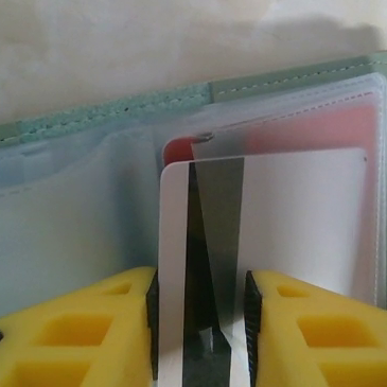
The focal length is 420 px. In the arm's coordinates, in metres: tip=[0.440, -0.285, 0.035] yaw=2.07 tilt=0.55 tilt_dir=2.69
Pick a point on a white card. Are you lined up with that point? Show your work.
White card: pixel (294, 218)
Spot straight below the gripper: (205, 289)
Offset right in the image ≈ 0.019 m
Offset up in the image ≈ 0.015 m
Image right, in the arm's axes = (cos(yaw), sin(yaw)) = (cos(2.07), sin(2.07)) = (-0.479, 0.878)
Image up, in the arm's axes = (-sin(yaw), cos(yaw)) = (-0.878, -0.479)
Move = offset right × image right + offset up × image up = 0.019 × (-0.479, 0.878) + 0.015 × (-0.878, -0.479) = (-0.022, 0.009) m
Target = tip + move = (0.440, -0.285) + (-0.022, 0.009) = (0.418, -0.276) m
Length of the move = √((-0.022)² + 0.009²) = 0.024 m
Lined up (within 0.02 m)? 0.024 ≥ 0.02, so no
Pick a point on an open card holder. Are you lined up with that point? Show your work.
Open card holder: pixel (294, 75)
Spot straight below the gripper: (205, 289)
Offset right in the image ≈ 0.034 m
Offset up in the image ≈ 0.048 m
Image right, in the arm's axes = (cos(yaw), sin(yaw)) = (cos(2.07), sin(2.07)) = (-0.479, 0.878)
Image up, in the arm's axes = (-sin(yaw), cos(yaw)) = (-0.878, -0.479)
Move = offset right × image right + offset up × image up = 0.034 × (-0.479, 0.878) + 0.048 × (-0.878, -0.479) = (-0.058, 0.007) m
Target = tip + move = (0.440, -0.285) + (-0.058, 0.007) = (0.382, -0.278) m
Length of the move = √((-0.058)² + 0.007²) = 0.058 m
Lined up (within 0.02 m)? 0.058 ≥ 0.02, so no
